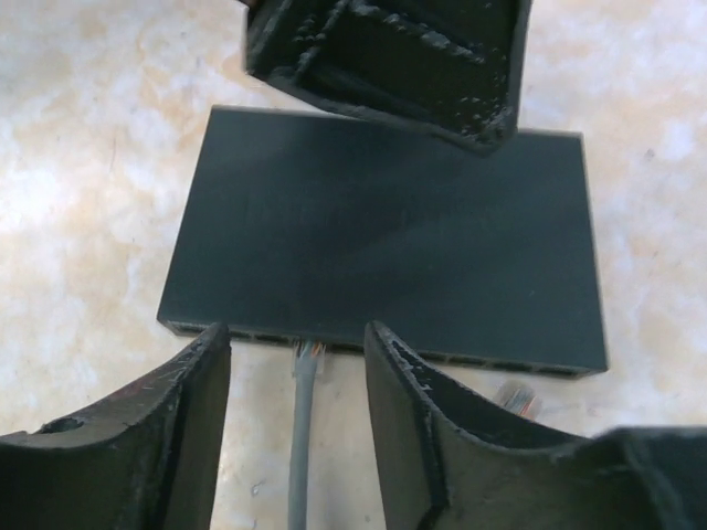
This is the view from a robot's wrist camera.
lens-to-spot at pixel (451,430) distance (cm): 7
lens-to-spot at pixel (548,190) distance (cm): 20
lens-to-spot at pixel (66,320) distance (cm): 19
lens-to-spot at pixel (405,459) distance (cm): 10
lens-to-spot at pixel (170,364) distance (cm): 10
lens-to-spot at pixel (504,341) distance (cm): 17
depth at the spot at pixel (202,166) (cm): 19
